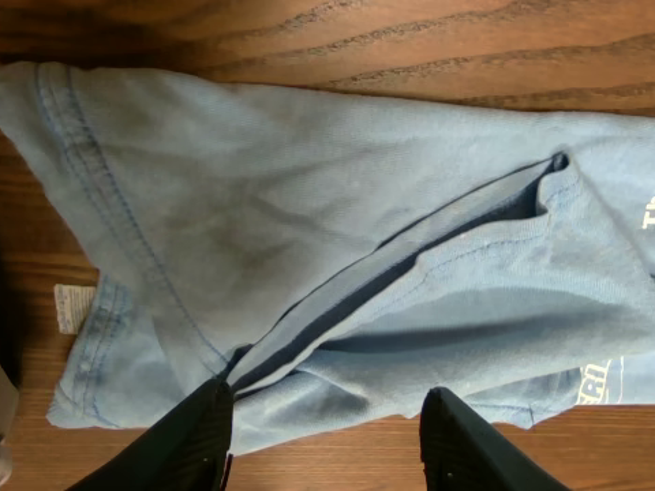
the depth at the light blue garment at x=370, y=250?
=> Approx. 18 cm.
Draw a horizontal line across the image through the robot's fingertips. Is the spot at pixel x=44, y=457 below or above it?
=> Below.
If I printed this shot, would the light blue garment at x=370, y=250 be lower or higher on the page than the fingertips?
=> Higher.
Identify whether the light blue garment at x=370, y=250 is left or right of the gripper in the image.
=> Right.
